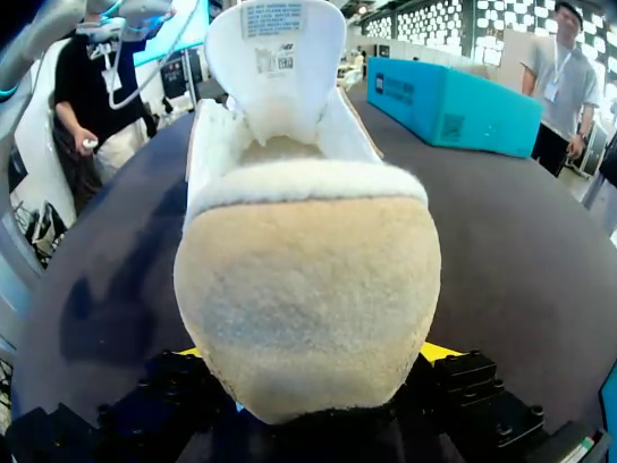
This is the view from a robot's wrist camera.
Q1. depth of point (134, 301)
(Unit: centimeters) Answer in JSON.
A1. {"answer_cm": 15.6}

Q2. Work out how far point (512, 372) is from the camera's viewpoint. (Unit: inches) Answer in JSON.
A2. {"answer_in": 3.5}

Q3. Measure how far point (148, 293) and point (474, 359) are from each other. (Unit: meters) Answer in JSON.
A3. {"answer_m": 0.219}

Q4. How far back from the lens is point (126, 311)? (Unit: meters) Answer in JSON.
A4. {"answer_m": 0.148}

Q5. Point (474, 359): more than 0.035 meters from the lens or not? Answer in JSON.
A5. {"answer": true}

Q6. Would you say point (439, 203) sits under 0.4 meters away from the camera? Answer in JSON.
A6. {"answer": true}

